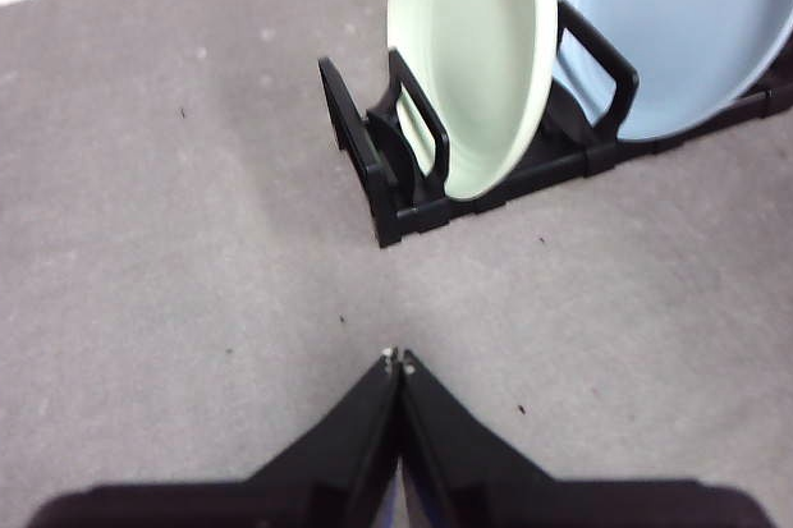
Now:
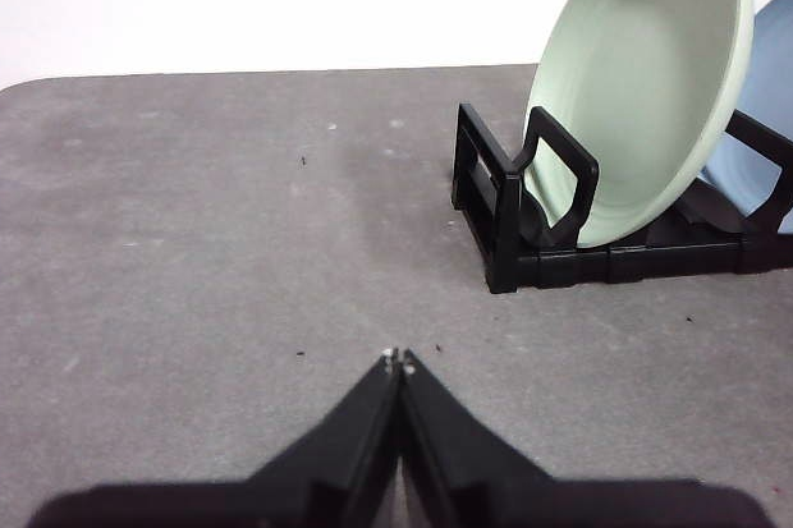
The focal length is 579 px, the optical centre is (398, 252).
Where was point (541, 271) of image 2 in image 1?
[418, 220]
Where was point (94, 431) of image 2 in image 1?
[85, 463]
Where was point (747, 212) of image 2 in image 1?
[592, 122]
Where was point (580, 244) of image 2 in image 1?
[448, 194]
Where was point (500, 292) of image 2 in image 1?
[388, 244]
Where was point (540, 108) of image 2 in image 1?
[396, 52]
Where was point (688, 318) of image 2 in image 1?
[541, 239]
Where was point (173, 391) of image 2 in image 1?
[135, 413]
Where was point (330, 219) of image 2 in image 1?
[225, 189]
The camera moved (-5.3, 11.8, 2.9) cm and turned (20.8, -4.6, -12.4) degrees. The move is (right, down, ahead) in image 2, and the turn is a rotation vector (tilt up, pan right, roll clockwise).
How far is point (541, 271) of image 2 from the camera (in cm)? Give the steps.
Same point in image 1: (418, 220)
Lens distortion: small
Without the rotation = (418, 220) rotated by (-20.8, 4.6, 12.4) degrees = (450, 446)
Shift in y = 446 - 271 = 175 px
Pixels from centre = 446 - 252 = 194 px
Depth = (focal length * move down - pixels from centre * move ahead) / shift = (579 * 11.8 - 194 * 2.9) / 175 = (6832.2 - 562.6) / 175 = 6269.6 / 175 = 35.8 cm
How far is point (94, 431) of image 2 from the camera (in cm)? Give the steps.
Same point in image 1: (85, 463)
Lens distortion: small
Without the rotation = (85, 463) rotated by (-20.8, 4.6, 12.4) degrees = (19, 643)
Shift in y = 643 - 431 = 212 px
Pixels from centre = 643 - 252 = 391 px
Depth = (focal length * move down - pixels from centre * move ahead) / shift = (579 * 11.8 - 391 * 2.9) / 212 = (6832.2 - 1133.9) / 212 = 5698.3 / 212 = 26.9 cm
